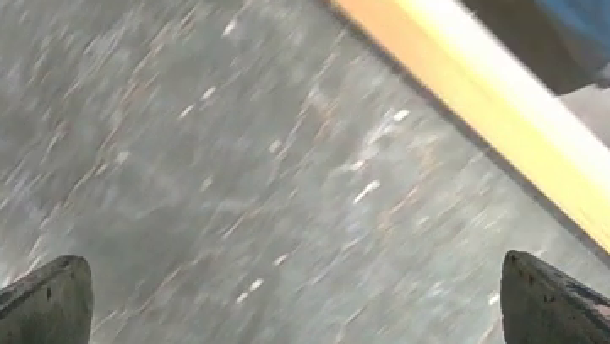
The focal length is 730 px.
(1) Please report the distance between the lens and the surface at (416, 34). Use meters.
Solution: 0.278 meters
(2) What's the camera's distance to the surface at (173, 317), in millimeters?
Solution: 284 millimeters
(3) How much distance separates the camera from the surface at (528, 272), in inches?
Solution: 5.1 inches
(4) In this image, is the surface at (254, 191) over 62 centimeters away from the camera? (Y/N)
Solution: N
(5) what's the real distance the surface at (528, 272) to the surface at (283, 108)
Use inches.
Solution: 6.7 inches
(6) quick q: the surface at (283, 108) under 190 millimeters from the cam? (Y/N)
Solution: N
